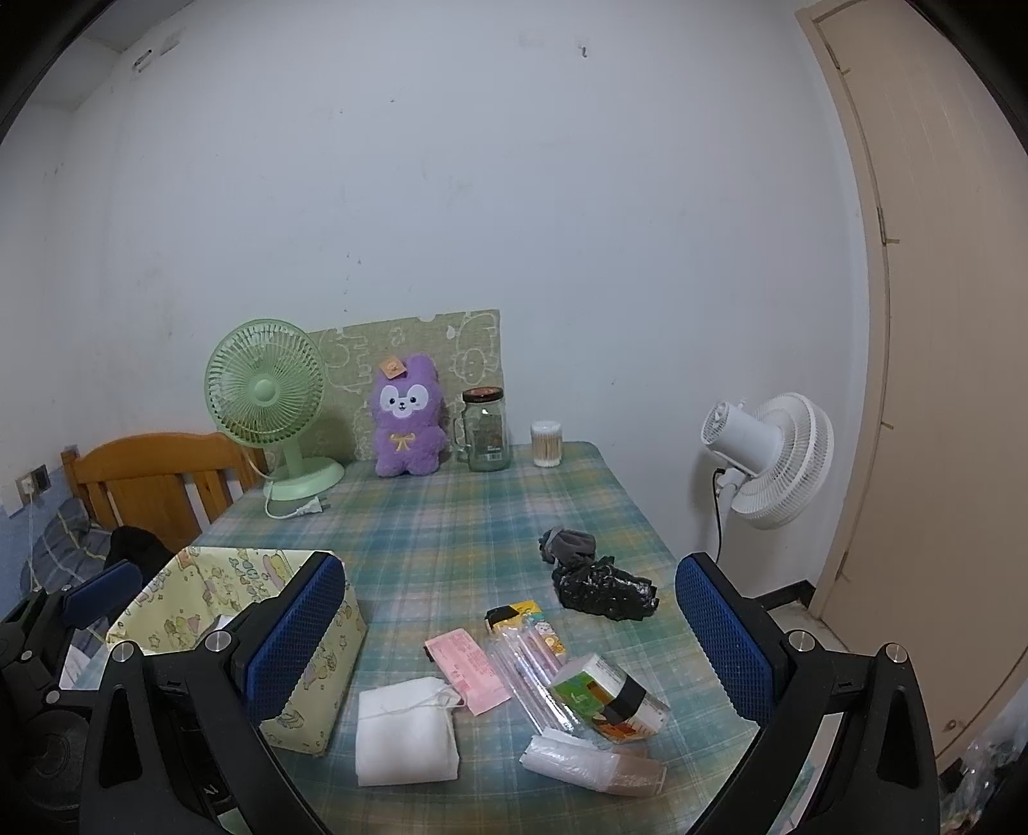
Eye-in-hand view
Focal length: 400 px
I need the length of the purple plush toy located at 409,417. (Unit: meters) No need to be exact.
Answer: Roughly 0.22 meters.
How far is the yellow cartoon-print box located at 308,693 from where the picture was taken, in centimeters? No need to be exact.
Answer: Roughly 21 centimeters.
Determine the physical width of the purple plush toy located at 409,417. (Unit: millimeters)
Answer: Roughly 133 millimeters.
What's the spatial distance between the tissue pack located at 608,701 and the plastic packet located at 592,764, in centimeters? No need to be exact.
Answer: Roughly 5 centimeters.
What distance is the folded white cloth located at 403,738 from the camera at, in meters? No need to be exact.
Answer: Roughly 0.21 meters.
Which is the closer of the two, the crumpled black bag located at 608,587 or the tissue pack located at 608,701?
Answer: The tissue pack.
